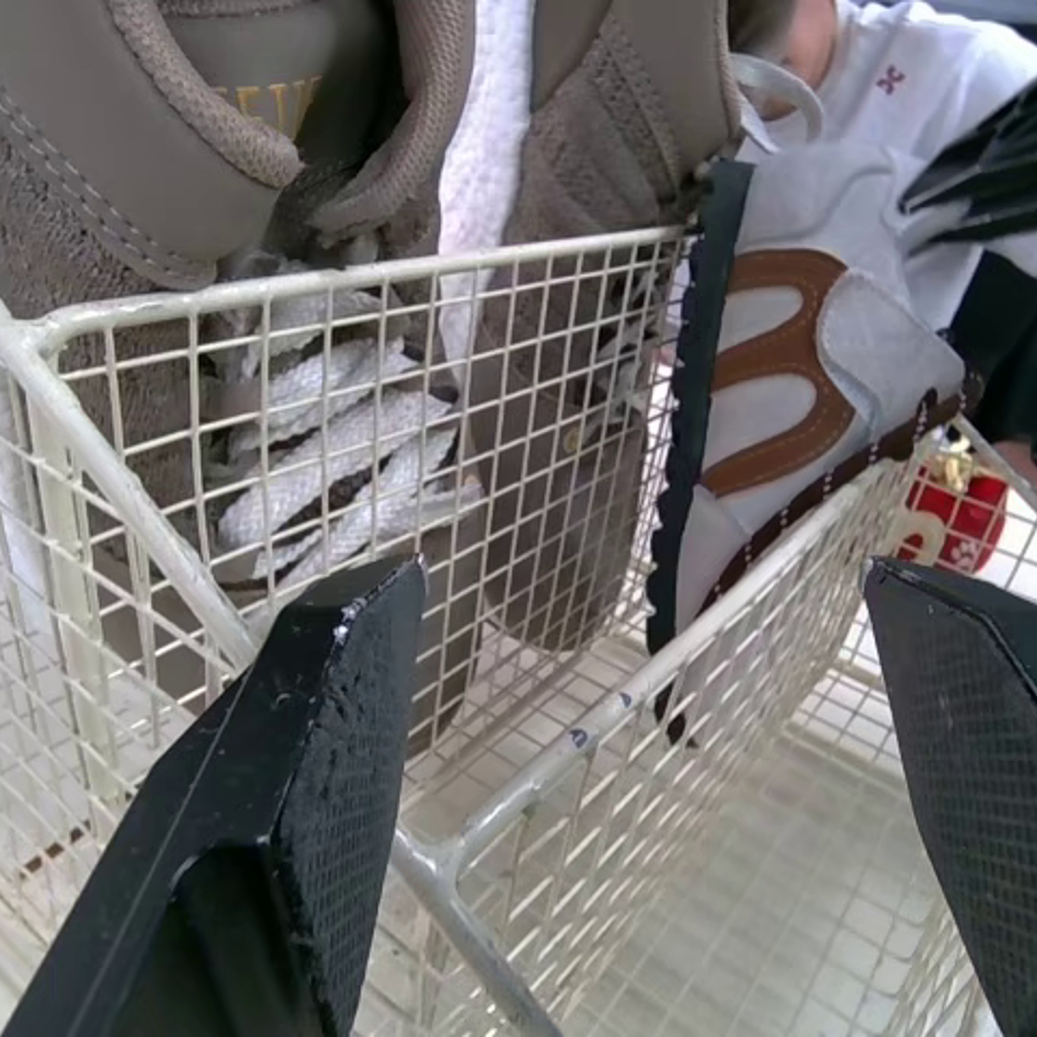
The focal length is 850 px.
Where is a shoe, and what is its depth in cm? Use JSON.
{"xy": [811, 379], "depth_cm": 20.6}
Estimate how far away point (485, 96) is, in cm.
20.9
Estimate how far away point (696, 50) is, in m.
0.202
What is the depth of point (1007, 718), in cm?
7.0
